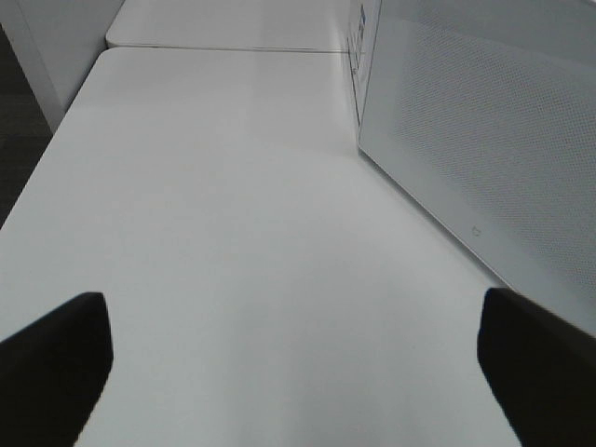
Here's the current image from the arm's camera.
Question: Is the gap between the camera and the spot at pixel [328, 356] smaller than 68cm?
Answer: yep

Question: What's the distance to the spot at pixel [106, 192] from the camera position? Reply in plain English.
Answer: The spot at pixel [106, 192] appears at a camera distance of 48.5cm.

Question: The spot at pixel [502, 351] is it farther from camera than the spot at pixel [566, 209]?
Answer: nope

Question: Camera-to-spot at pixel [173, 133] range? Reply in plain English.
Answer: Along the camera's viewing axis, the spot at pixel [173, 133] is 55.1cm out.

